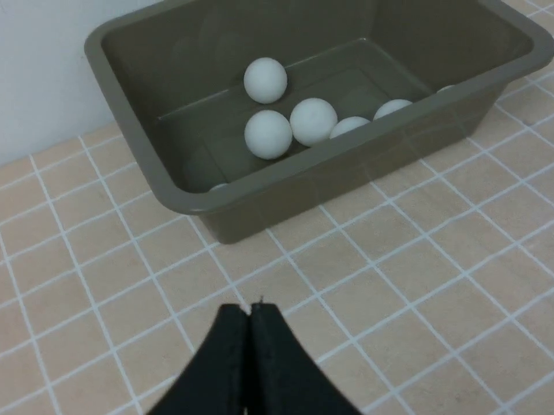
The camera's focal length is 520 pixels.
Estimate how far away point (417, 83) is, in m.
0.489
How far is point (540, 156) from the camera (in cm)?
41.8
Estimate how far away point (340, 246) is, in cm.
38.7
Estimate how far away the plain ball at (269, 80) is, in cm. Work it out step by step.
Actual size ≈ 3.9 cm
Endpoints: (243, 80), (287, 80)
Size in the image = 287 - 243 = 44 px
Depth = focal length · actual size / size in the image = 520 · 3.9 / 44 = 46.1 cm
